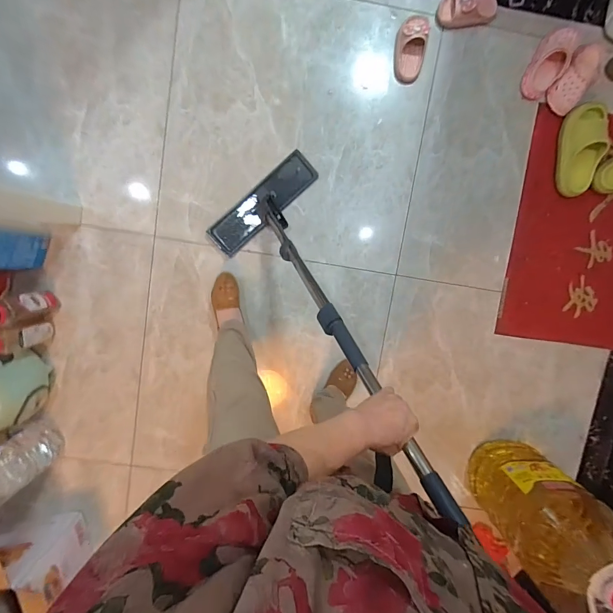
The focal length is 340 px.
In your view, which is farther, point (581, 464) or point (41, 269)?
point (581, 464)

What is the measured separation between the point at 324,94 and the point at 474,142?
48.7 centimetres

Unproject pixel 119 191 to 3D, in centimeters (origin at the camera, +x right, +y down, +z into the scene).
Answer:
(-58.0, -35.7, 105.4)

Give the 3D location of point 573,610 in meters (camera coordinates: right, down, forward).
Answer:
(0.747, 0.847, 0.957)

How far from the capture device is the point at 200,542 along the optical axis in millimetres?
190

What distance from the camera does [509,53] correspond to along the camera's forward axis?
998 millimetres

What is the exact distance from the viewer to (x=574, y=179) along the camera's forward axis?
3.412 feet

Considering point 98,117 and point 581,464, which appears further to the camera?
point 581,464

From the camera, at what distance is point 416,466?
48.7 cm

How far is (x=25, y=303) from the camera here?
965mm

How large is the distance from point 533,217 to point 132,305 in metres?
1.350

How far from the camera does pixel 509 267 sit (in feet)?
3.727

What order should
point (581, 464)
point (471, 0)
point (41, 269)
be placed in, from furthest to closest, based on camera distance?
point (581, 464)
point (41, 269)
point (471, 0)

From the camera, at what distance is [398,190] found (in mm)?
1080

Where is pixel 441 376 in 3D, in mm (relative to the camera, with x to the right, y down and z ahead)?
(462, 237, 1160)

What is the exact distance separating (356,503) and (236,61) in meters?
1.177

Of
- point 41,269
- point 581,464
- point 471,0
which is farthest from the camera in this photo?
point 581,464

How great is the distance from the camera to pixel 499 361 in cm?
113.4

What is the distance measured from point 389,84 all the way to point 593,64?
23.55 inches

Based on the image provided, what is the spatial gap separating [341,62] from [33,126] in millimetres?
930

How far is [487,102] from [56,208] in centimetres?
135.4

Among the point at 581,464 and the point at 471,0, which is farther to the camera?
the point at 581,464

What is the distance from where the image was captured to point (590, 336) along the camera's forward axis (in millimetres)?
1140
